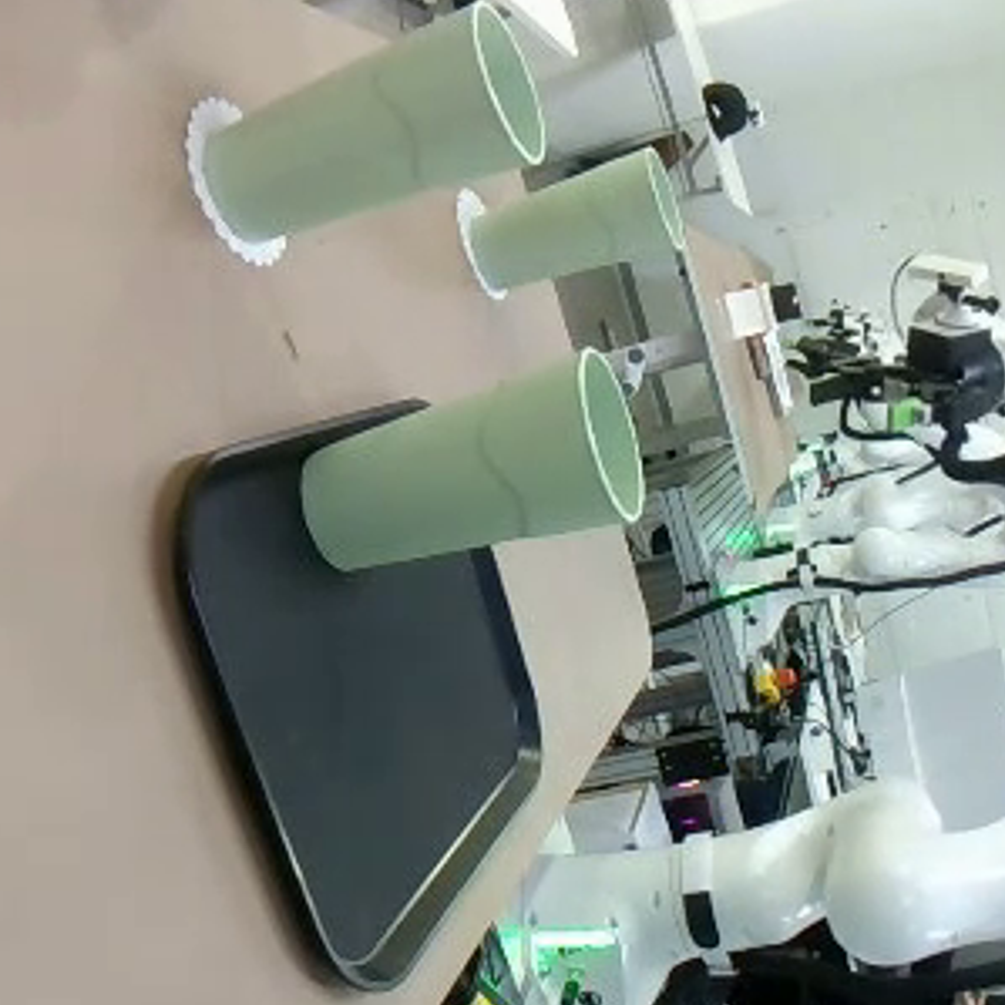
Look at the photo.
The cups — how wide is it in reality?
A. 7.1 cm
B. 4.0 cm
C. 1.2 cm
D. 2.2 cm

A

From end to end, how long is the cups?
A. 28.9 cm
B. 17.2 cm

B

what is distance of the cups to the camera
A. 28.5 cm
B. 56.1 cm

B

